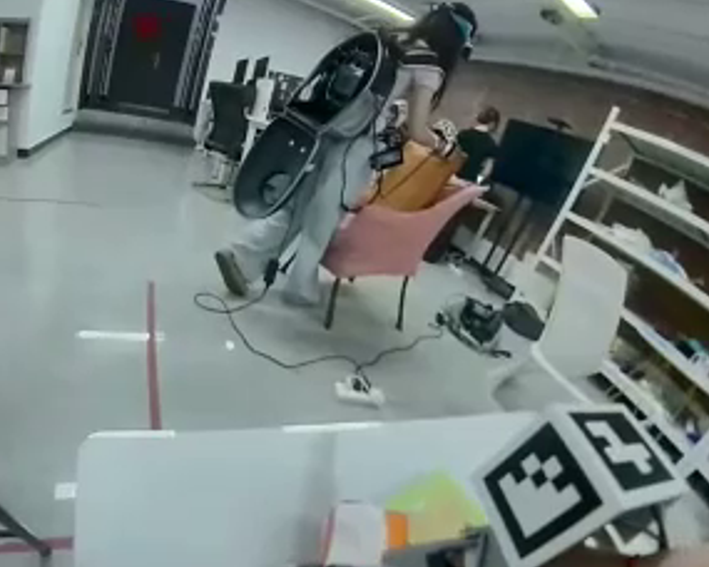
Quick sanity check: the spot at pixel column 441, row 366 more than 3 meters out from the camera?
no
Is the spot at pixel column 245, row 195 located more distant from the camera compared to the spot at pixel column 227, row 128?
no
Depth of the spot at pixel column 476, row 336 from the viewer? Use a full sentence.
The camera is separated from the spot at pixel column 476, row 336 by 2.31 meters.
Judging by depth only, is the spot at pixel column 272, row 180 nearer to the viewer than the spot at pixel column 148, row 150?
yes
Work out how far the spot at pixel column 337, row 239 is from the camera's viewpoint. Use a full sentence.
The spot at pixel column 337, row 239 sits 1.76 meters from the camera.
